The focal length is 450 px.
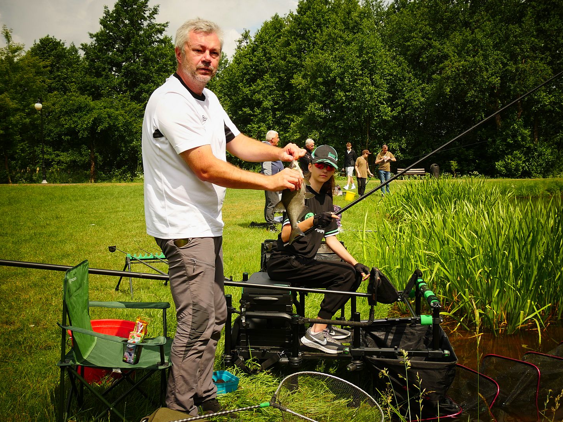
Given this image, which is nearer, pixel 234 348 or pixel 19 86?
pixel 234 348

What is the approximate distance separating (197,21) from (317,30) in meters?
38.8

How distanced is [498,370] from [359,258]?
2.73 meters

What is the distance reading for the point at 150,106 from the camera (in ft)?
7.28

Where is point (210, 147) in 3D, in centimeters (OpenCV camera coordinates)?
(-33, -30, 217)

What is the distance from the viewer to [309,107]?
34.0m

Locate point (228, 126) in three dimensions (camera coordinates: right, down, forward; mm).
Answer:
(-311, -507, 2724)

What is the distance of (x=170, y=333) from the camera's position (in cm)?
384

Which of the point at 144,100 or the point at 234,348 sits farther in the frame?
the point at 144,100

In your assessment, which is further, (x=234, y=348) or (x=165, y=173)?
(x=234, y=348)

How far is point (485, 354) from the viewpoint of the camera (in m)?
4.02

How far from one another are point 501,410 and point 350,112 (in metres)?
31.6

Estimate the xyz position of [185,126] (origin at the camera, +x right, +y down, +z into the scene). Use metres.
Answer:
(-0.44, -0.39, 2.13)

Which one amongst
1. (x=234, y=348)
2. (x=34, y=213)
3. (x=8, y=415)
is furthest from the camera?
(x=34, y=213)

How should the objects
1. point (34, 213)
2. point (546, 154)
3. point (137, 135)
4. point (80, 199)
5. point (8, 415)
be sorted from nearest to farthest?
point (8, 415)
point (34, 213)
point (80, 199)
point (546, 154)
point (137, 135)

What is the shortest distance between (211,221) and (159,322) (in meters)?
2.11

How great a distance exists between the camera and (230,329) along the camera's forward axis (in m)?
3.07

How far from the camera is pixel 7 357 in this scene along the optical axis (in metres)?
3.44

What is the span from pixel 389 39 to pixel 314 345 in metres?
39.3

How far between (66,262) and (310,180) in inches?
183

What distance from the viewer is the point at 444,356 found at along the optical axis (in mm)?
2591

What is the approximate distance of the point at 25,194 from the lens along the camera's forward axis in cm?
1656

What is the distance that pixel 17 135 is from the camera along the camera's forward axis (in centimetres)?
2861
